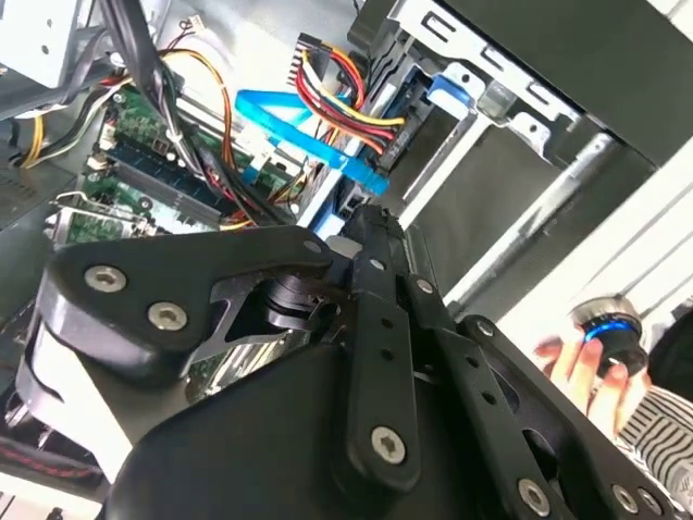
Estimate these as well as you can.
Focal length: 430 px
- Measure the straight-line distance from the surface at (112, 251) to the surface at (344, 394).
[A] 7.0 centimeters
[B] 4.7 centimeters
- B
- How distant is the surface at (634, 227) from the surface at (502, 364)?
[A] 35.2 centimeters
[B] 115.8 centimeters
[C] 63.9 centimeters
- A
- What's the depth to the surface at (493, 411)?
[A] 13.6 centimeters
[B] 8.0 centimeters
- B
